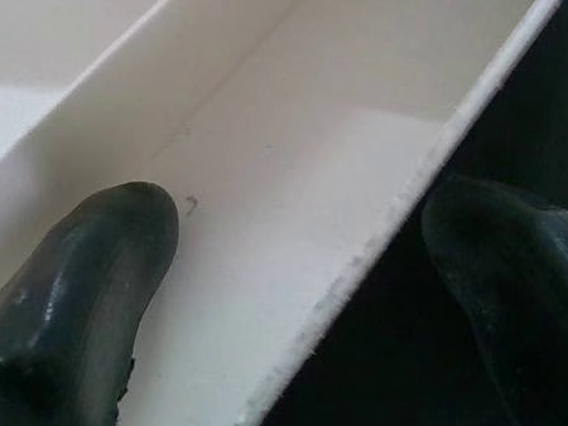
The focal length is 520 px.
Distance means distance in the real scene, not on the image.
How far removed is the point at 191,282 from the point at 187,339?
1.2 centimetres

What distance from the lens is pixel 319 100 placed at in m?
0.123

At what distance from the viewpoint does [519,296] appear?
0.239ft

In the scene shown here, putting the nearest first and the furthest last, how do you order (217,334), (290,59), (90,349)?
(90,349) < (217,334) < (290,59)

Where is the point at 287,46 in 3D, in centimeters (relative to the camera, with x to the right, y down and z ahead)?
(0.1, -4.4, 13.3)

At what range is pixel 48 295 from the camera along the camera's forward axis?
6.1 cm

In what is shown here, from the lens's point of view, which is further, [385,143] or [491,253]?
[385,143]

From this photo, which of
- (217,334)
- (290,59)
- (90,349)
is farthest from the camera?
(290,59)

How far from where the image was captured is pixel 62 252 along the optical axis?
0.066m

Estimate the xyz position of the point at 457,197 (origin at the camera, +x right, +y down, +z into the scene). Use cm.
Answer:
(2.9, -0.3, 8.8)

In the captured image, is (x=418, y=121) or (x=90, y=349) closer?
(x=90, y=349)

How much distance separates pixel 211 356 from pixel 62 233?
1.44 inches

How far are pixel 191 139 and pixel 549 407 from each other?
0.086m

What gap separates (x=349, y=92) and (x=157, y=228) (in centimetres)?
6.1

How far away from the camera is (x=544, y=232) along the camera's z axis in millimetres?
69

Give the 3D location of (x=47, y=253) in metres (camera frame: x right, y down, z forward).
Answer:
(-0.031, 0.005, 0.067)

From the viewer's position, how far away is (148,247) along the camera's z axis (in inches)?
3.29

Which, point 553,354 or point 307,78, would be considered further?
point 307,78

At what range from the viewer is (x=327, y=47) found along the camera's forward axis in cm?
13.1

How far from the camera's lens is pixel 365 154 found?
113 millimetres

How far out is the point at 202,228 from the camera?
108 mm

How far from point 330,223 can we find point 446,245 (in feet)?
0.079

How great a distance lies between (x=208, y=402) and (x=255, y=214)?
3.8 cm
